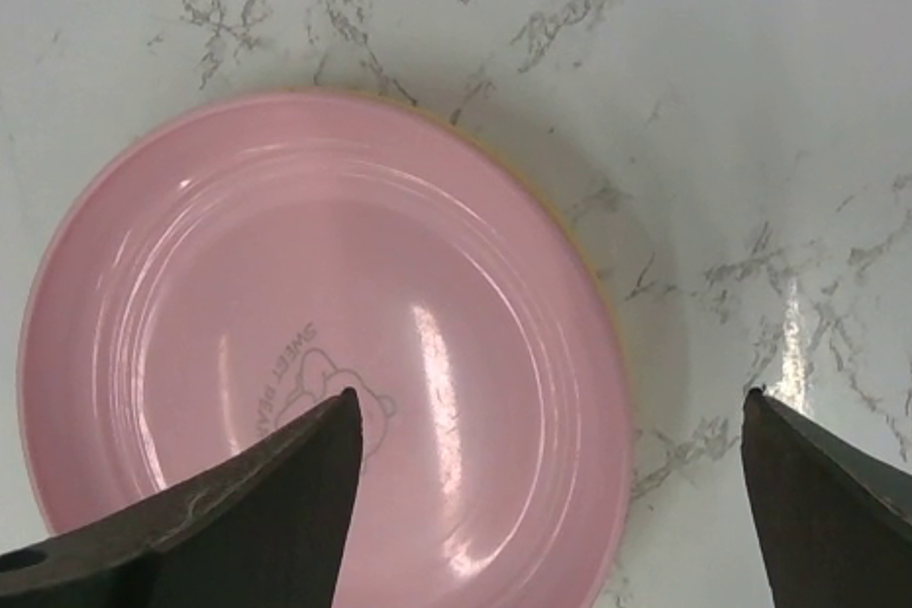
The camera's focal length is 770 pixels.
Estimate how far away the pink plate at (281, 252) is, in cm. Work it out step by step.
True span ≈ 19.2 cm
Opposite edges: (82, 195), (594, 597)
Span in the image = √((594 − 82)² + (597 − 195)²) = 651 px
Distance = focal length × true span ÷ span in the image = 770 × 19.2 ÷ 651 = 22.7 cm
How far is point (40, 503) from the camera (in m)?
0.25
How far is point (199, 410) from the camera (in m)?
0.26
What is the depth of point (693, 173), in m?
0.23
